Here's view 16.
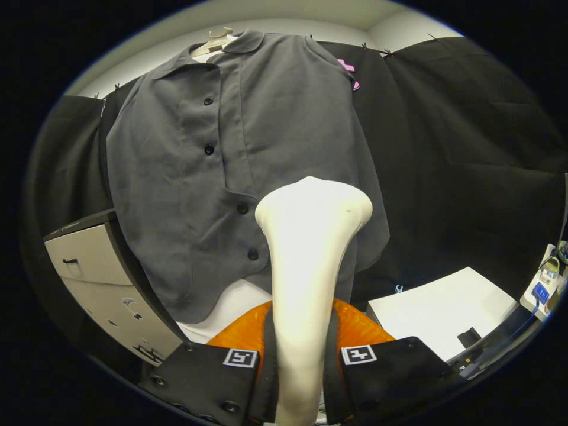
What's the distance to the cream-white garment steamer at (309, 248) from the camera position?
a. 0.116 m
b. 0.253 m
a.
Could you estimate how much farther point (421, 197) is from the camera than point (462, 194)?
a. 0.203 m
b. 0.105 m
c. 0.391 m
a.
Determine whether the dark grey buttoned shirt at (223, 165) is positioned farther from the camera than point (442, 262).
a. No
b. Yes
a.
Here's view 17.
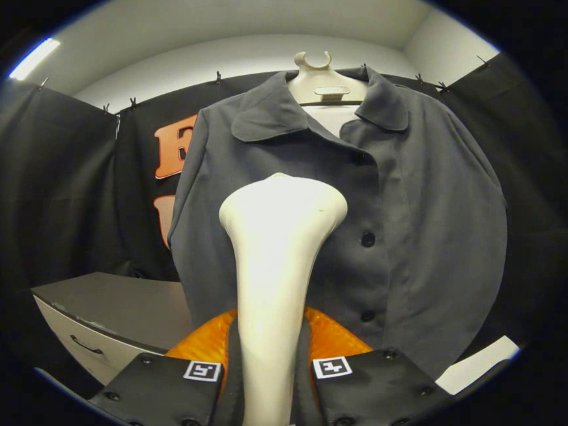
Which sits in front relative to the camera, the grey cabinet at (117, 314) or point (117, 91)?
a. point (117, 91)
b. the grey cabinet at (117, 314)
b.
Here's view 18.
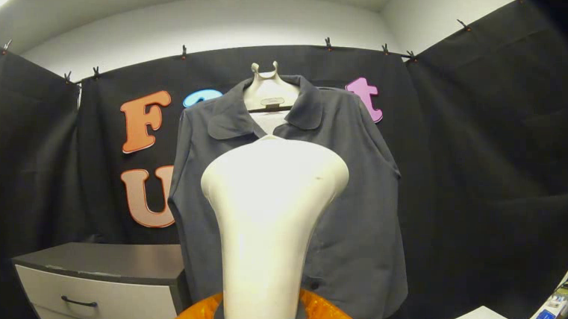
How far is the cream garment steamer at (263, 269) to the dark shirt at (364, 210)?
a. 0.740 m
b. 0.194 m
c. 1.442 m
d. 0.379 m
d.
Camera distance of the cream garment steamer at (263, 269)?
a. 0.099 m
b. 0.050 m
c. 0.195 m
a.
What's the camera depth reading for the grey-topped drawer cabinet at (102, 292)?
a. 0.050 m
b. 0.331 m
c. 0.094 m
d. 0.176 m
b.
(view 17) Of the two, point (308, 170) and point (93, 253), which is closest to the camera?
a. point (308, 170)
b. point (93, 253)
a.
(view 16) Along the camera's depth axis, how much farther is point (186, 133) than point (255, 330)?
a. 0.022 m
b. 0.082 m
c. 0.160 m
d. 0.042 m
c.
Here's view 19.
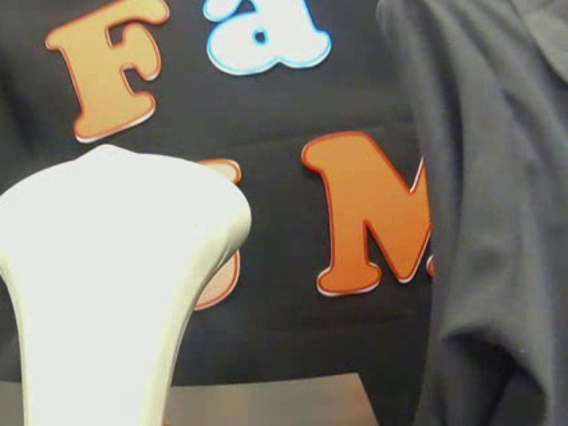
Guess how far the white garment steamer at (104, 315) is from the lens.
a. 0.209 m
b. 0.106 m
b.
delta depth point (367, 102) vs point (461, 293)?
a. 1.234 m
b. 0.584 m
b.
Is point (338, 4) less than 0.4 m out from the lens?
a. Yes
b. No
b.
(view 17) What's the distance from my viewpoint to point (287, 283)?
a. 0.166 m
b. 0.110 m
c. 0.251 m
b.
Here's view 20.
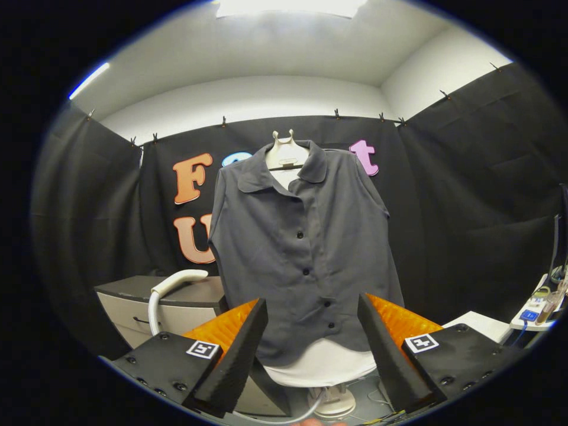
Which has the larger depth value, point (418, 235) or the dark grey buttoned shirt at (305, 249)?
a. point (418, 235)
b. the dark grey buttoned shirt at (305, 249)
a.
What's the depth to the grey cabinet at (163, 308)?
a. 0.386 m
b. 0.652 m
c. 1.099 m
a.
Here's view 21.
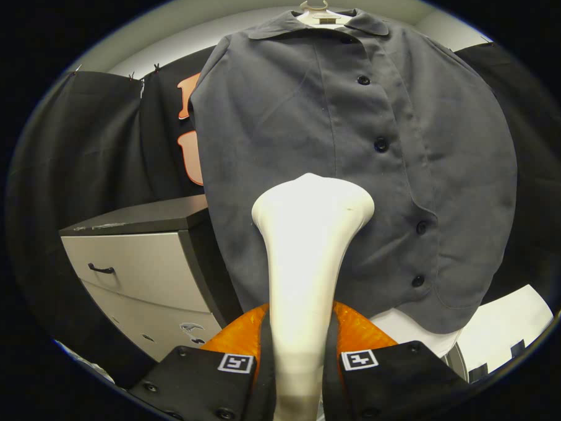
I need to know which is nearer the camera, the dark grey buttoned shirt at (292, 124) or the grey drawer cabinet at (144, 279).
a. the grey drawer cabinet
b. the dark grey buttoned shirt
b.
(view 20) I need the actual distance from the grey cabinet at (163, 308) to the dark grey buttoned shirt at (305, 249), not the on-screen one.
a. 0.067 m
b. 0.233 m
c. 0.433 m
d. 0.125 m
c.
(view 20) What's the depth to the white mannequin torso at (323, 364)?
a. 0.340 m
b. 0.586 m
a.
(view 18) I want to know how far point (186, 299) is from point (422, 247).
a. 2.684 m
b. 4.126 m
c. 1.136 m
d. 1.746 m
c.
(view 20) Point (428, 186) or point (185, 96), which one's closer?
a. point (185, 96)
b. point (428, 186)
b.
